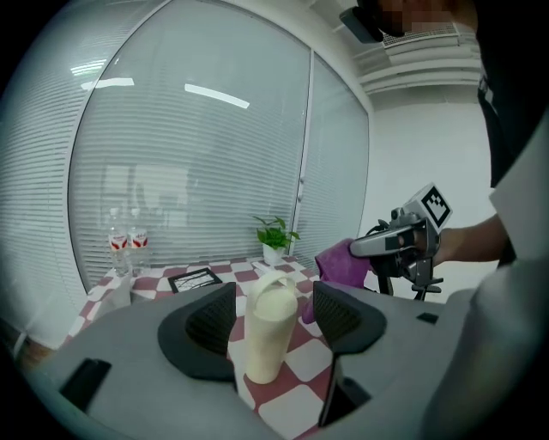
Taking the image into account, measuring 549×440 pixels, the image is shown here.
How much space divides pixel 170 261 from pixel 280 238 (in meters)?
0.491

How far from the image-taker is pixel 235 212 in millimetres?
581

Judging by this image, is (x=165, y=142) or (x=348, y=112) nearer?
(x=165, y=142)

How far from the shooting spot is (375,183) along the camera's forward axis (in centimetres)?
129.4

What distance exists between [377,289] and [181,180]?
209.4cm

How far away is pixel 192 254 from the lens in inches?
19.41

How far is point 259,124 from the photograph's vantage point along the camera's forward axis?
55.7cm

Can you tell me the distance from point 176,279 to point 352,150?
1.544 metres

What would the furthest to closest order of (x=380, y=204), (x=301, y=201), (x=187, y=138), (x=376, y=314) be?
(x=380, y=204)
(x=301, y=201)
(x=187, y=138)
(x=376, y=314)

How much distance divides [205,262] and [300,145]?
2.657ft

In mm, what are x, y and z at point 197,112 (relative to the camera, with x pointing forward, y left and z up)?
(394, 322, 440)

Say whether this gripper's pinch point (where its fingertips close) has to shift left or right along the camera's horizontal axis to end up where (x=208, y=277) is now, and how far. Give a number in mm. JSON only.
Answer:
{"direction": "left", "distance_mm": 243}

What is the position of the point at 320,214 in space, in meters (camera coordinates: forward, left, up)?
(0.909, -0.322, 0.034)

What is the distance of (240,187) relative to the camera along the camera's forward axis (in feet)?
1.883

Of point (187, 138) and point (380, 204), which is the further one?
point (380, 204)

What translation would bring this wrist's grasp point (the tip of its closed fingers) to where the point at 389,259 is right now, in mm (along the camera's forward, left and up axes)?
(75, -197, -19)

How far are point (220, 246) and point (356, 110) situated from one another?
1.846 meters

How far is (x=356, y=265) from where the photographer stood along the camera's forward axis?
0.181m

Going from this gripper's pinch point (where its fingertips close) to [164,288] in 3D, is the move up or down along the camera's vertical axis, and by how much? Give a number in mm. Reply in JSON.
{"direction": "down", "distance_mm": 162}

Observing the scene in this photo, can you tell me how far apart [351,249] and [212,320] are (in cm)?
20.2

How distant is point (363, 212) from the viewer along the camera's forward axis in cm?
140.0

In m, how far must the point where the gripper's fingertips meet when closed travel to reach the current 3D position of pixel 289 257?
0.612

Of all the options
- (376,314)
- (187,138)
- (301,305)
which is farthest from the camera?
(187,138)

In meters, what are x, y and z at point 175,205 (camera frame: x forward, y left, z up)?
(0.432, 0.393, 0.052)

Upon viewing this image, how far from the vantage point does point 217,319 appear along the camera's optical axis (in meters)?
0.061

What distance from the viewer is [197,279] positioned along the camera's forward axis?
373 millimetres

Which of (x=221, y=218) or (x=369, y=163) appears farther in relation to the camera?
(x=369, y=163)
